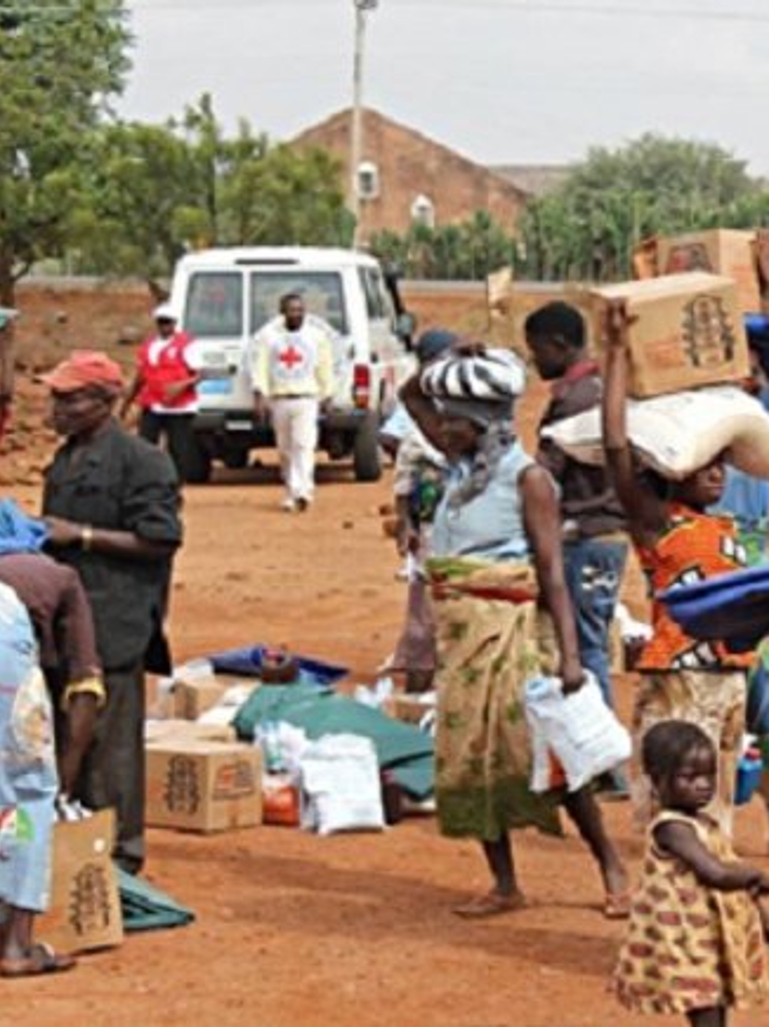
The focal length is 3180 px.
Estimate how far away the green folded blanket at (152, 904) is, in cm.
964.1
